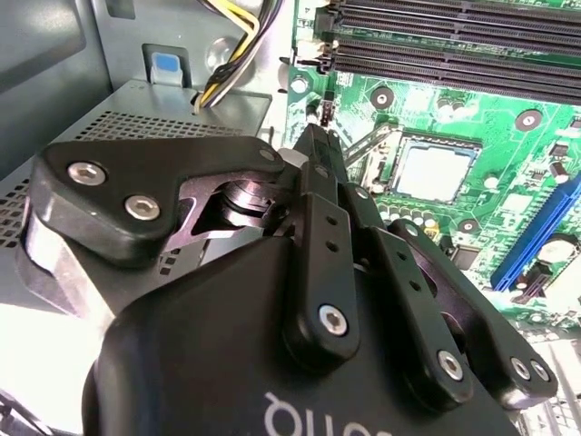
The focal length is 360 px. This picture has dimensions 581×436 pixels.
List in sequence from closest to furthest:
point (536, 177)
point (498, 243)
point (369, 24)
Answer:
point (369, 24), point (536, 177), point (498, 243)

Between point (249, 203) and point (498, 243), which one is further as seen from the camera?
point (498, 243)

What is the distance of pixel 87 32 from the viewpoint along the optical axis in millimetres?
191

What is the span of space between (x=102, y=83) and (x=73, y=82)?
0.079 ft

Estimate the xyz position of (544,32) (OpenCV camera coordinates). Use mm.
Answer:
(110, -79, 153)

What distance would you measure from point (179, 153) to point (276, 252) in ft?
0.122

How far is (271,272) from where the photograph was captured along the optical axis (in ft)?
0.268

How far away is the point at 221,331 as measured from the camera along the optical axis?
0.063m

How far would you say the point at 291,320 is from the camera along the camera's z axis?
68mm

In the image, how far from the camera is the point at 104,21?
192mm

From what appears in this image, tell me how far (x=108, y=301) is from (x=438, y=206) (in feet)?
0.681

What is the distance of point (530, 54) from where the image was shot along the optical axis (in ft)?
0.537

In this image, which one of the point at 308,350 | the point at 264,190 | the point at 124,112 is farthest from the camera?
the point at 124,112

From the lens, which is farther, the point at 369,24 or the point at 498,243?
the point at 498,243

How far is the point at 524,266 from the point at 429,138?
0.129 metres

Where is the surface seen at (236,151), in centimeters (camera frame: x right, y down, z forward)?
(-1.6, -2.0, 11.2)

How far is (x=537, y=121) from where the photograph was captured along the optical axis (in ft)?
0.599

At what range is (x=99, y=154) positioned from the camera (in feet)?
0.264

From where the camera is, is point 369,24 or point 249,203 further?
point 369,24

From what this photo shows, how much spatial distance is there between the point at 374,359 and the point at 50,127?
0.191m

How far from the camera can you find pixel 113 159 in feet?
0.269

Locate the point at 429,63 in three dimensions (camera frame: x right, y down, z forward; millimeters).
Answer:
(67, -72, 168)

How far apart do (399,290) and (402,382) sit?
0.022 metres
